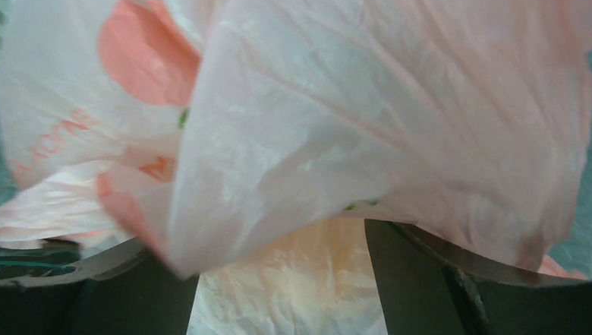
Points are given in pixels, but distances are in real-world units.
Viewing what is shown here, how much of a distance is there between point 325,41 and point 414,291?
3.43 inches

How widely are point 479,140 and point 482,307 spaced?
0.082 metres

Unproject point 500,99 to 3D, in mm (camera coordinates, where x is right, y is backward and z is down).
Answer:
(82, -133, -27)

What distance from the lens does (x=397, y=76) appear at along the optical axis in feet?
0.395

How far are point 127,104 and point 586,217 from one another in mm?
263

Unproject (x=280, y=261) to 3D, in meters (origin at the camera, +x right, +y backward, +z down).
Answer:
(-0.010, -0.210, 0.061)

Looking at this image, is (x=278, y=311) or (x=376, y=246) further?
(x=278, y=311)

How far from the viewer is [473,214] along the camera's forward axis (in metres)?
0.123

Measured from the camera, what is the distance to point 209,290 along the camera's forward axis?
8.55 inches

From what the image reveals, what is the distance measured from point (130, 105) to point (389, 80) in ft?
0.329

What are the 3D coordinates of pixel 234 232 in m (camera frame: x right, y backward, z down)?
(-0.021, -0.113, 0.023)

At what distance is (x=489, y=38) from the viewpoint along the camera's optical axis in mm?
139

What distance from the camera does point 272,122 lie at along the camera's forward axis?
0.114 meters

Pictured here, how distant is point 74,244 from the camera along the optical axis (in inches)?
5.79

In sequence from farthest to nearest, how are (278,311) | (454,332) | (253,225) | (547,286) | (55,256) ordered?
1. (278,311)
2. (55,256)
3. (253,225)
4. (454,332)
5. (547,286)

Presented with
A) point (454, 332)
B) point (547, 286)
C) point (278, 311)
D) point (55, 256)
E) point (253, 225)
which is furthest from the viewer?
point (278, 311)

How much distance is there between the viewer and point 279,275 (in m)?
0.210

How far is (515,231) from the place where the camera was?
0.124 metres

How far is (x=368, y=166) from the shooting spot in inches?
4.59

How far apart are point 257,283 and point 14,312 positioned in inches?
6.94

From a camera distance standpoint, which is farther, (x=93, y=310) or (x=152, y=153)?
(x=152, y=153)

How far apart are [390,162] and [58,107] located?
13.6cm

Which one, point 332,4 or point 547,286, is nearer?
point 547,286
